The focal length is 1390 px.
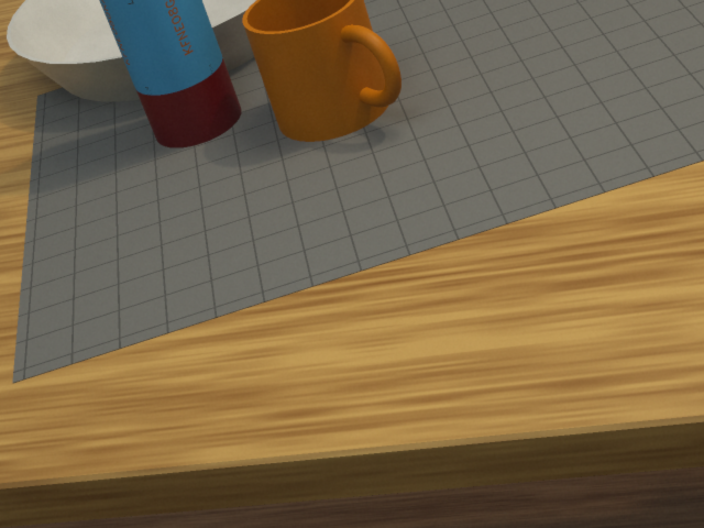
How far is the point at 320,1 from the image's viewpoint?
34.50 inches

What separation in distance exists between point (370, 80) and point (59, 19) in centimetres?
34.6

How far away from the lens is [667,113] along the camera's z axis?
30.34 inches

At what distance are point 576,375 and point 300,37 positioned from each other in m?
0.298

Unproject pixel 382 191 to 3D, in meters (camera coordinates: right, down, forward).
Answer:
(0.017, -0.041, 0.786)

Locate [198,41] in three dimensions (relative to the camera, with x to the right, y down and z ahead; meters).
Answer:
(-0.096, -0.139, 0.866)

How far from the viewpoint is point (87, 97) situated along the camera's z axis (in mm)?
994

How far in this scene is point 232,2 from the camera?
1062 mm

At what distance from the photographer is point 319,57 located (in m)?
0.821

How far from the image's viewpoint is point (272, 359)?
27.06 inches

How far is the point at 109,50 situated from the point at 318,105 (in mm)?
278

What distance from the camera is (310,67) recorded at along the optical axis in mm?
824

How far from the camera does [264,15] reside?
34.16 inches

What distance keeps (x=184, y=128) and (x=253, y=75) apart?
90mm

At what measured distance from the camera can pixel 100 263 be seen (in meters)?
0.807

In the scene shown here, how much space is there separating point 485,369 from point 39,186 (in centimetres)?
39.4

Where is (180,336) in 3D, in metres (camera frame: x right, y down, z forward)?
(-0.090, 0.038, 0.725)
